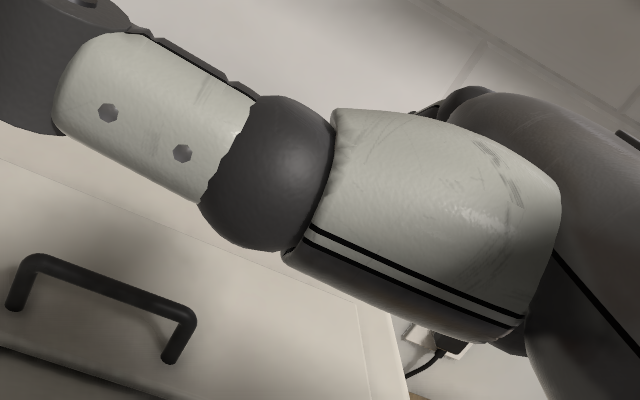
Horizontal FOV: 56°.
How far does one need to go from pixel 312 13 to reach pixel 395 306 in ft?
2.026

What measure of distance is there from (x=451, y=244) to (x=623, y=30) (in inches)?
28.39

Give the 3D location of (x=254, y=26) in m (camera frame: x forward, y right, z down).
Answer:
(0.655, -0.071, -0.189)

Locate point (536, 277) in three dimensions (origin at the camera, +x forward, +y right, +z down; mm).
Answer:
(69, 25, 9)

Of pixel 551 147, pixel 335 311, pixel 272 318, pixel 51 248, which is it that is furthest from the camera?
pixel 335 311

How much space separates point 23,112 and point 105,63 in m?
0.011

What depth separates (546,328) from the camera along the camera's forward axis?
0.066 meters

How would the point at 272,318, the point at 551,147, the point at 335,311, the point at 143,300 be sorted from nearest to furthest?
the point at 551,147
the point at 143,300
the point at 272,318
the point at 335,311

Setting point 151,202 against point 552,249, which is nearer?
point 552,249

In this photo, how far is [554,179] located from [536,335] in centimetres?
2.1

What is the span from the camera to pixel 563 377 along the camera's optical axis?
6.3cm

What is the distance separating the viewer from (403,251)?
67 mm

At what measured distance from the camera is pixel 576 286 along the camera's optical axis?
65 millimetres

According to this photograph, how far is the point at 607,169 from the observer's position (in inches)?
2.94

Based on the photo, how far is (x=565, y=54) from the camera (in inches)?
27.12

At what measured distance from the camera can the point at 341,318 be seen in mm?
373

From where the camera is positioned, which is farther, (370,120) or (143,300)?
(143,300)

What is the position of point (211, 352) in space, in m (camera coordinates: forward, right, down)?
(0.294, -0.053, 0.075)

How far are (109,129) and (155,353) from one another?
9.09 inches

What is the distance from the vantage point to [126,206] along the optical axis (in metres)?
0.368

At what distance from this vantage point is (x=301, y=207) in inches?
2.61

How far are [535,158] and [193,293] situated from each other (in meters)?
0.264

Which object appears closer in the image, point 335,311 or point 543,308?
point 543,308
